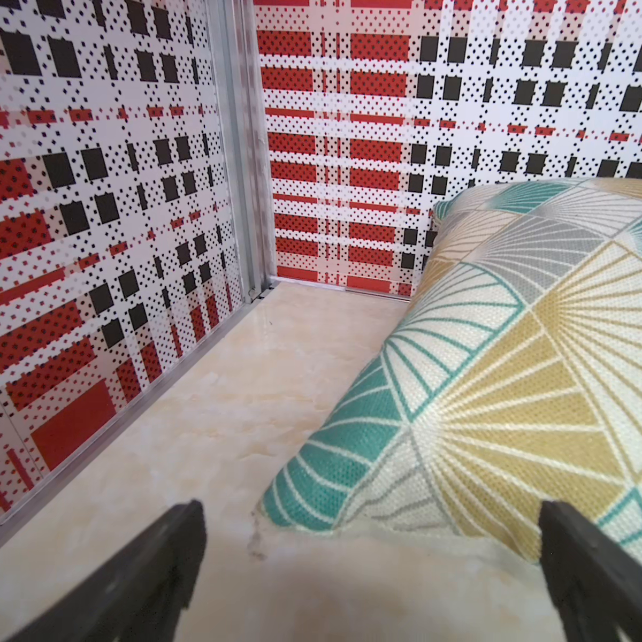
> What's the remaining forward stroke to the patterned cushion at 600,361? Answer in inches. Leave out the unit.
2.3
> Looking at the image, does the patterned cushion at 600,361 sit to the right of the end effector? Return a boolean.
true
